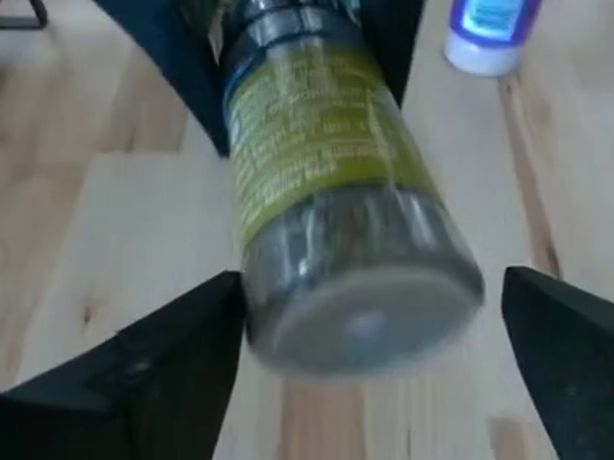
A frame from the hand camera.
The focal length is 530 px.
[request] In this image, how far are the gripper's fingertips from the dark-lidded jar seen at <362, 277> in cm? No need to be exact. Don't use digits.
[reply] Three centimetres.
